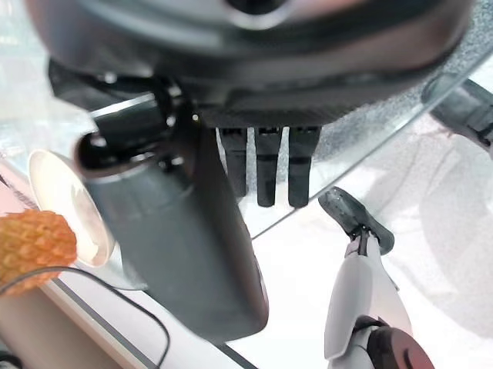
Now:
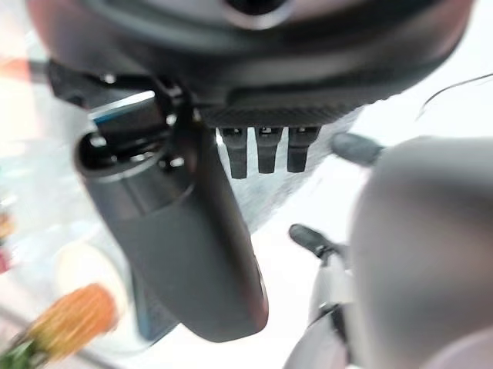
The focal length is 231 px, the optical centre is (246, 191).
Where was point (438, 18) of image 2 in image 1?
on the gripper
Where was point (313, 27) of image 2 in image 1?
on the gripper
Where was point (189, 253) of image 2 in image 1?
moved
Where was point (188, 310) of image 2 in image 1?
on the gripper
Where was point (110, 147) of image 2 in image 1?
on the gripper
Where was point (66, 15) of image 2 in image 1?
on the gripper
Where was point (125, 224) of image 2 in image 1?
on the gripper
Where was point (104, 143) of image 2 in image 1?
on the gripper
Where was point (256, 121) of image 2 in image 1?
on the gripper
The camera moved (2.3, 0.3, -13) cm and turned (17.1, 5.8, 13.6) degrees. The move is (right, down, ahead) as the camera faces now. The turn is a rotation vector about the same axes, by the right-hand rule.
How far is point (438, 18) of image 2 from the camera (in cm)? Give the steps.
In image 1: it moves with the camera, so can't triangulate
Depth: about 4.1 cm
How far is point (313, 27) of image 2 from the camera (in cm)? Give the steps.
In image 1: it moves with the camera, so can't triangulate
Depth: about 4.2 cm
